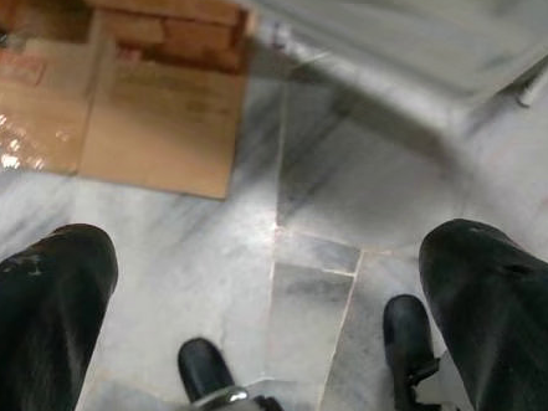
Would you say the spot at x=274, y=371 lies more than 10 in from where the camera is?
Yep
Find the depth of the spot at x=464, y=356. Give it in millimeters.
86 mm
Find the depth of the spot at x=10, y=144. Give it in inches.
27.8 in
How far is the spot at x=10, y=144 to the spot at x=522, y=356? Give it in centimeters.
76.8 cm
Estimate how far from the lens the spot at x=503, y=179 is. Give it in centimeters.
76.7 cm
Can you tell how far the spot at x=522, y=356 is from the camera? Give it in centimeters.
7.0 cm
